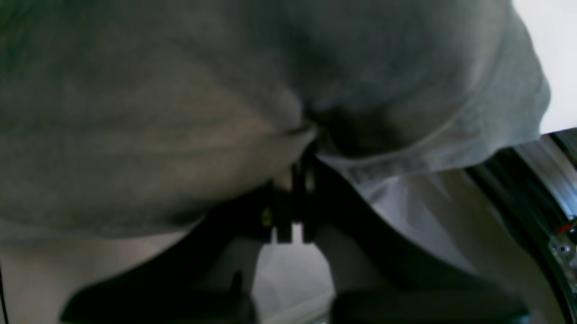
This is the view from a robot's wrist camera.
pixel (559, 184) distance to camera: 23 in.
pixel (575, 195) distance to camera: 22 in.
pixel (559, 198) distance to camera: 22 in.
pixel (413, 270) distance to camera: 2 in.
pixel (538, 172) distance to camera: 23 in.
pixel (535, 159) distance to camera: 24 in.
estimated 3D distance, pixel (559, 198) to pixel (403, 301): 32 in.
